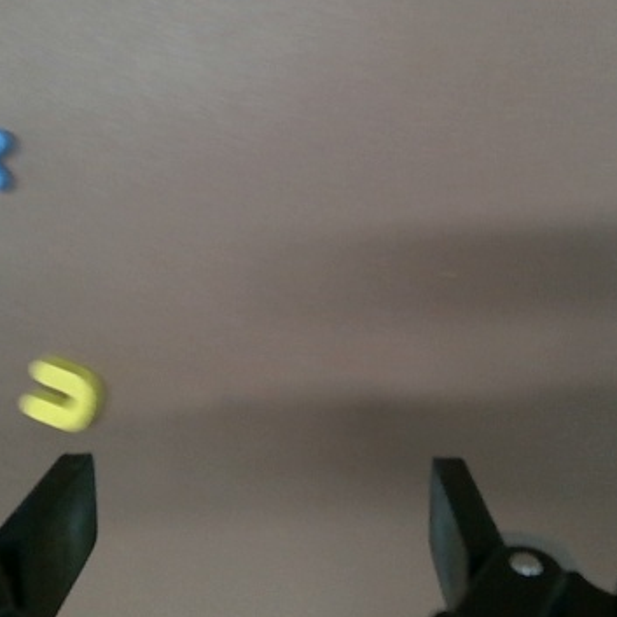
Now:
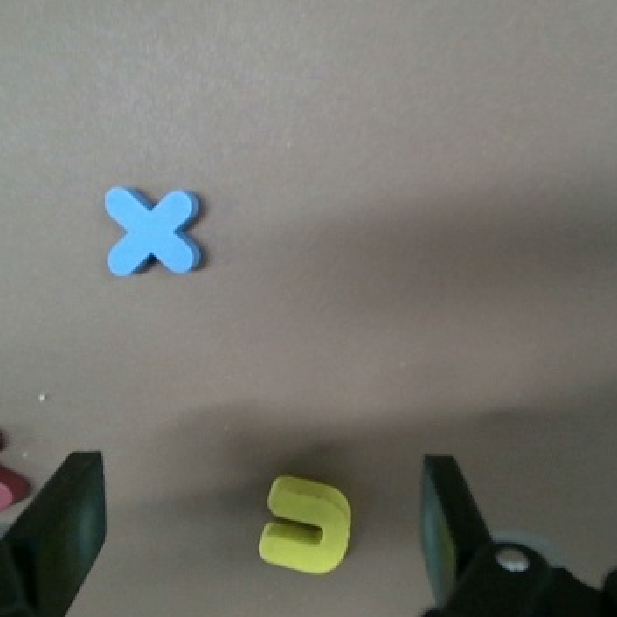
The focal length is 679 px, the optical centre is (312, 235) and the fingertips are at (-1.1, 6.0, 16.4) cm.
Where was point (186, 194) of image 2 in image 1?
[0, 131]
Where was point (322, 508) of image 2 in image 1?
[74, 382]
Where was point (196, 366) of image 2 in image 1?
out of view
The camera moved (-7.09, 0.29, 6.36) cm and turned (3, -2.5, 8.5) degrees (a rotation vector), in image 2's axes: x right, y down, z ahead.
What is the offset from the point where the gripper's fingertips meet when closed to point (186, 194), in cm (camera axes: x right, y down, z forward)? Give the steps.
In image 1: (0, 131)
Lens distortion: small
With the camera's turn undone = (0, 131) rotated by (-3, 2.5, -8.5) degrees = (28, 212)
Shift in x = 28 − 186 = -158 px
Pixels from centre = 28 − 312 = -284 px
Depth = (focal length × move right − pixels from centre × move ahead) ÷ shift = (679 × (-7.09) − (-284) × 6.36) ÷ (-158) = (-4814.11 − (-1806.24)) ÷ (-158) = -3007.87 ÷ (-158) = 19.0 cm
Right of the camera = (x − centre x) × depth ÷ focal length = (186 − 312) × 19.0 ÷ 679 = -3.5 cm
Down from the camera = (y − centre y) × depth ÷ focal length = (194 − 235) × 19.0 ÷ 679 = -1.1 cm
From the fingertips = (right, down, depth) − fingertips = (-3.5, -1.1, 19.0) − (-1.1, 6.0, 16.4) = (-2.4, -7.1, 2.6) cm
Would closing now pinch that exact spot? no
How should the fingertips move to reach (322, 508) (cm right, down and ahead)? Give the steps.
In image 1: (74, 382)
Lens distortion: small
With the camera's turn undone = (74, 382) rotated by (-3, 2.5, -8.5) degrees = (130, 449)
Shift in x = 130 − 322 = -192 px
Pixels from centre = 130 − 312 = -182 px
Depth = (focal length × move right − pixels from centre × move ahead) ÷ shift = (679 × (-7.09) − (-182) × 6.36) ÷ (-192) = (-4814.11 − (-1157.52)) ÷ (-192) = -3656.59 ÷ (-192) = 19.0 cm
Right of the camera = (x − centre x) × depth ÷ focal length = (322 − 312) × 19.0 ÷ 679 = 0.3 cm
Down from the camera = (y − centre y) × depth ÷ focal length = (508 − 235) × 19.0 ÷ 679 = 7.6 cm
From the fingertips = (right, down, depth) − fingertips = (0.3, 7.6, 19.0) − (-1.1, 6.0, 16.4) = (1.4, 1.6, 2.6) cm
Would closing now pinch that exact spot? no
